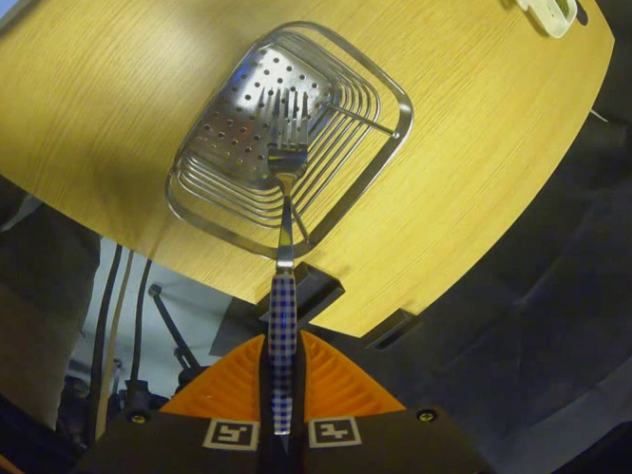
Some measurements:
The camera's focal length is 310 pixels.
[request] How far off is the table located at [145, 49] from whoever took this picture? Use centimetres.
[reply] About 14.3 cm.
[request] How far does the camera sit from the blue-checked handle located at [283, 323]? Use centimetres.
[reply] That's 12.8 cm.
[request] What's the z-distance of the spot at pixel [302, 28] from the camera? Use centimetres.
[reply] 16.4 cm from the camera.
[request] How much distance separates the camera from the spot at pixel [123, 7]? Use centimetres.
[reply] 11.6 cm from the camera.
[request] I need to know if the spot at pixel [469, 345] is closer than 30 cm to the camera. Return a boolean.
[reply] false
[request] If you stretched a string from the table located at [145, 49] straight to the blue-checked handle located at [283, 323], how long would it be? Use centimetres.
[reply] It's about 20.4 cm.
